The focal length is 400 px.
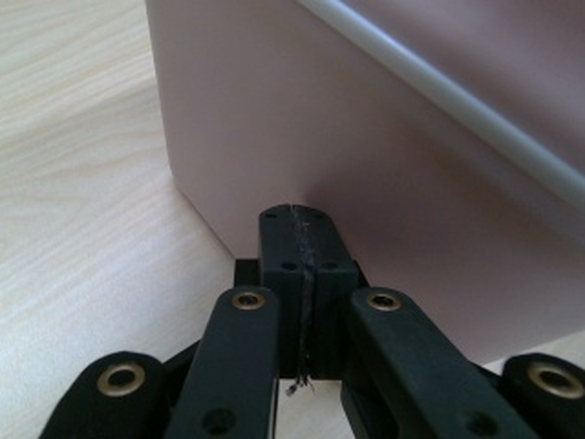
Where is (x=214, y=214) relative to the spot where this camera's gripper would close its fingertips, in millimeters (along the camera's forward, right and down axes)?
(62, -35, -8)

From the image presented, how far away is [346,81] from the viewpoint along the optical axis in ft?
0.243

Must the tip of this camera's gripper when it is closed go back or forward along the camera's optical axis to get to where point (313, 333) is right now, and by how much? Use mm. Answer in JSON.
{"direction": "back", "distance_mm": 30}

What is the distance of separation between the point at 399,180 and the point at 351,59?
0.95 inches

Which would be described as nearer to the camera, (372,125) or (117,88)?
(372,125)

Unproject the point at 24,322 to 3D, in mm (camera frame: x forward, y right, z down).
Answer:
(148, -107, 41)

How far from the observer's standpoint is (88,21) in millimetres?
255

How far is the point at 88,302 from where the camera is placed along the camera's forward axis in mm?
157

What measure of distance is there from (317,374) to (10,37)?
0.280 meters

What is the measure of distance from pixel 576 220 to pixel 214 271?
139 millimetres

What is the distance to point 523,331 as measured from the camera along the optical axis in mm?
79

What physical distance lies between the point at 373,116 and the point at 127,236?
0.456 feet

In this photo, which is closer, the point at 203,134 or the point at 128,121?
the point at 203,134

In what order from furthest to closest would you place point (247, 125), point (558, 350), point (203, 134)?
point (558, 350) → point (203, 134) → point (247, 125)

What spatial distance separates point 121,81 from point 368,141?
0.204 m

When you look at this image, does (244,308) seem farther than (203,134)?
No

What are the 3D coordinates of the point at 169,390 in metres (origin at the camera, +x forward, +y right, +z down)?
(0.062, -0.020, 0.027)

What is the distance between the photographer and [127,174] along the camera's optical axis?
7.65 inches

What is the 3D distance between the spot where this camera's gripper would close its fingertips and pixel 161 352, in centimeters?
8.0

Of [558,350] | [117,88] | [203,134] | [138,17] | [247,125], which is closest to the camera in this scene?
[247,125]

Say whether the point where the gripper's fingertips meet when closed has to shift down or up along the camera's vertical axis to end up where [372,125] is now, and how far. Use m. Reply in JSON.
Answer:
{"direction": "up", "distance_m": 0.024}

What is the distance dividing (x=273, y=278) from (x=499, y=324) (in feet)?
0.148

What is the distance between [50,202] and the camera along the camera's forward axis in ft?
0.584

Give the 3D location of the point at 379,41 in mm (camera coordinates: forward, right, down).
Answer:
(65, 14, -29)

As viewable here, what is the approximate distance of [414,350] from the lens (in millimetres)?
62

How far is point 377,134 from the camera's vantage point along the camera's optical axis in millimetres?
76

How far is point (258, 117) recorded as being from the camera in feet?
0.320
